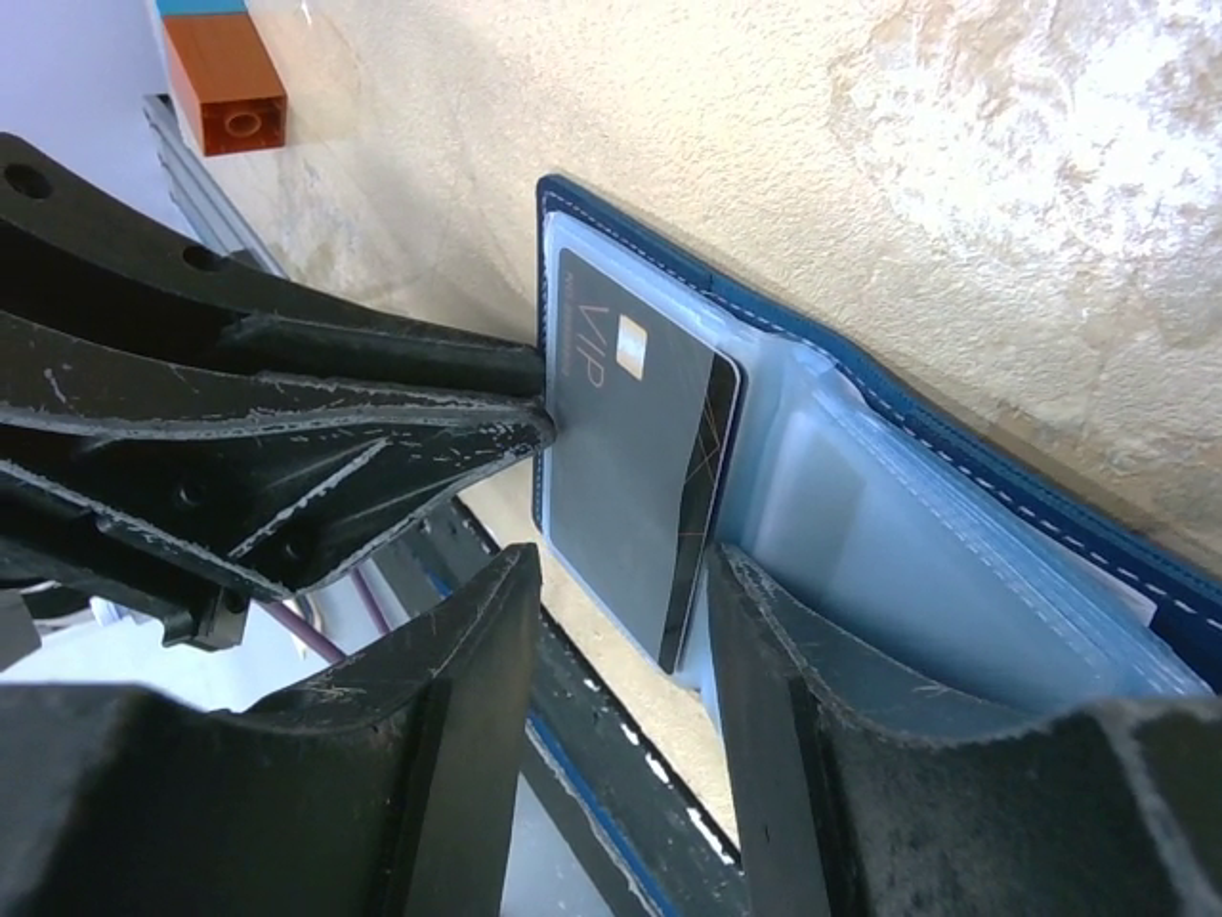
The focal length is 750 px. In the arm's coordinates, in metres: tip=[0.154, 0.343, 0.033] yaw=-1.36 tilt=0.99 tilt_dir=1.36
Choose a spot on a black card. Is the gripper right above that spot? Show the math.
Black card: at (642, 396)
Going straight down, the gripper lands at: (666, 539)
Gap right in the picture ≈ -0.007 m
Gap up in the picture ≈ 0.030 m
Picture right, in the arm's axes = (cos(yaw), sin(yaw)) = (cos(-1.36), sin(-1.36)) = (0.209, -0.978)
Picture up, in the arm's axes = (-sin(yaw), cos(yaw)) = (0.978, 0.209)
Move = gap right · picture right + gap up · picture up = -0.007 · (0.209, -0.978) + 0.030 · (0.978, 0.209) = (0.028, 0.013) m
New position = tip + move = (0.154, 0.343) + (0.028, 0.013) = (0.182, 0.356) m
Distance to move = √(0.028² + 0.013²) = 0.031 m
Lined up (within 0.02 m)? 0.031 ≥ 0.02, so no
